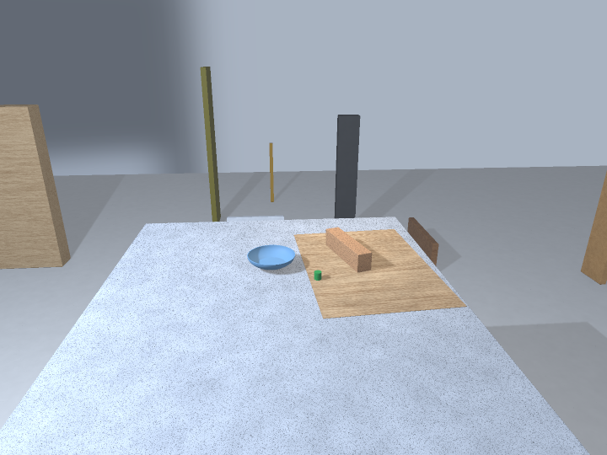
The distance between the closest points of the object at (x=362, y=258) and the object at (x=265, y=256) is 117 mm.
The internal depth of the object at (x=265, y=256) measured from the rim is 24 mm.
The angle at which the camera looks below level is 21 deg.
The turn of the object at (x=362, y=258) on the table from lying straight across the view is 68 deg.
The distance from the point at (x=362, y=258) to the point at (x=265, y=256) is 244 mm.
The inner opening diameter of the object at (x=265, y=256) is 112 mm.
